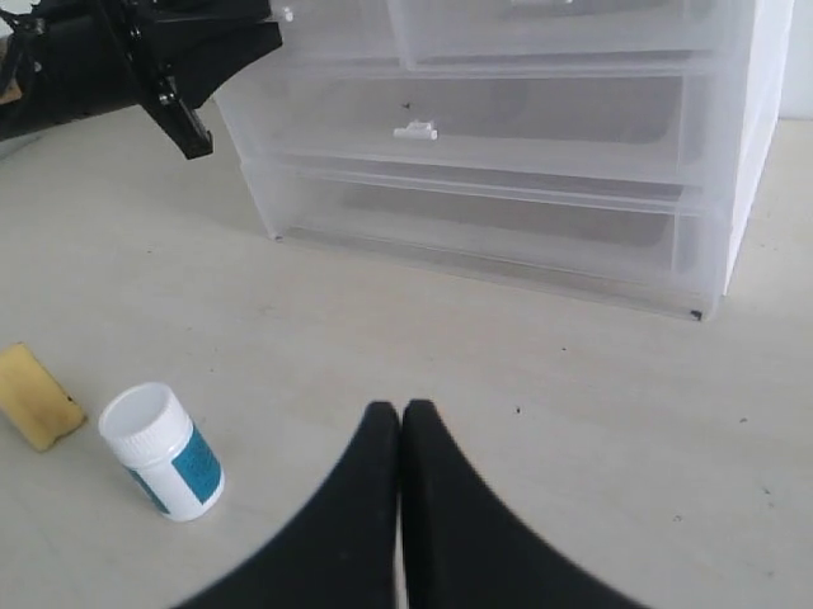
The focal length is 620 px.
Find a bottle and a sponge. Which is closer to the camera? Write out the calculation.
Bottle: pixel (161, 454), depth ≈ 29.6 cm
Sponge: pixel (36, 396), depth ≈ 39.3 cm
Depths: 29.6 < 39.3
Answer: bottle
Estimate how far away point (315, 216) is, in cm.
51.1
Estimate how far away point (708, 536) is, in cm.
26.1
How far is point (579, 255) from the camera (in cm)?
39.8
